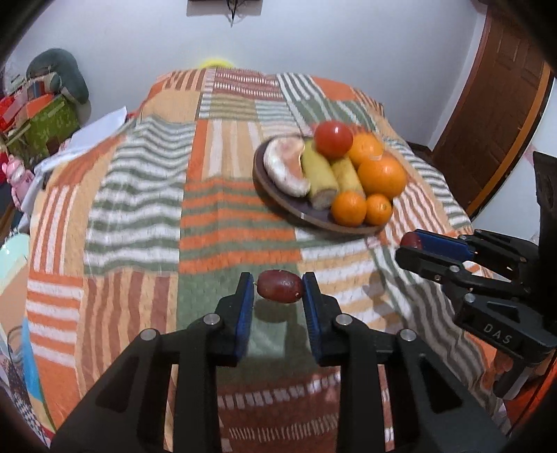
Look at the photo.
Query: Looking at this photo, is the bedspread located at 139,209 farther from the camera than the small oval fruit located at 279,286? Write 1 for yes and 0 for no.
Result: 1
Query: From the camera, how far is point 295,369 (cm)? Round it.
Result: 13 centimeters, roughly.
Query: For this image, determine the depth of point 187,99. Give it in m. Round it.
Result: Estimated at 0.36 meters.
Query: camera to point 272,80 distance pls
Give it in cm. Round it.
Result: Depth: 50 centimeters.
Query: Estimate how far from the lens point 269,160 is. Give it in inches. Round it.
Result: Around 9 inches.
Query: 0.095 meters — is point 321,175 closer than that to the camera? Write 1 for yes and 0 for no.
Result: 0
